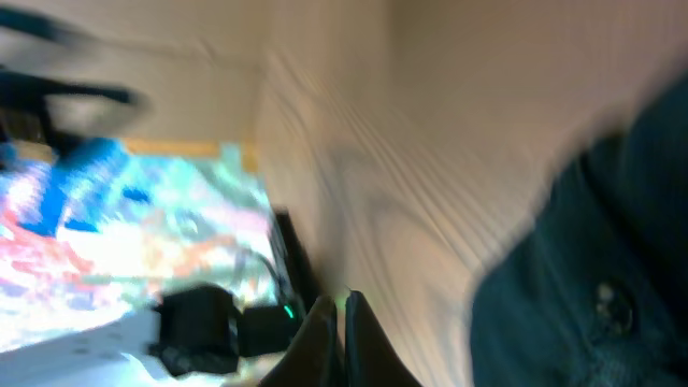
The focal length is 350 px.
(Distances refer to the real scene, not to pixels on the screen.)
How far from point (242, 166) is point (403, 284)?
75.0 centimetres

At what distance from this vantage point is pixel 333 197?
0.39 m

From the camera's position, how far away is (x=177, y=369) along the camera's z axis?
0.34 metres

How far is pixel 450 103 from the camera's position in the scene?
21.9 centimetres

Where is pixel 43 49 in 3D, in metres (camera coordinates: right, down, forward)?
(-0.141, -0.067, 0.164)

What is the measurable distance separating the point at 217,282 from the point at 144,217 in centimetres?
31.6

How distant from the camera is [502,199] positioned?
181mm

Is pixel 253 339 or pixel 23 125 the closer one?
pixel 23 125

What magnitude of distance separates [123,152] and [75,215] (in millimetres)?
217

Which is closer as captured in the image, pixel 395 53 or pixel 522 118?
pixel 522 118

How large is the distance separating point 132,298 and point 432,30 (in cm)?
114.2

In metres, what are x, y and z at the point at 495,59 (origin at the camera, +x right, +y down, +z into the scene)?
(0.083, -0.071, 0.187)

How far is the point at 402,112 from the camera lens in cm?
26.9

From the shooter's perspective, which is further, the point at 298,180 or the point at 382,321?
the point at 298,180

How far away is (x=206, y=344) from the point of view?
33.9 cm

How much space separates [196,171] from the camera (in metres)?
0.90

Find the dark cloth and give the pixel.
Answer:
(602, 270)

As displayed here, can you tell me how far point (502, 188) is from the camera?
0.18 metres
